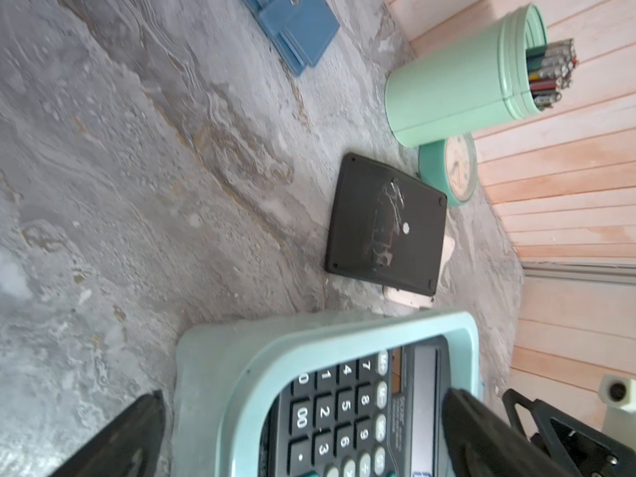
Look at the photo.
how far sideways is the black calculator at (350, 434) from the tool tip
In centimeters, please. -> Looks like 3 centimeters right.
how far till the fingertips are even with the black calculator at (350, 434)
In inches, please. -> 2 inches from the fingertips.
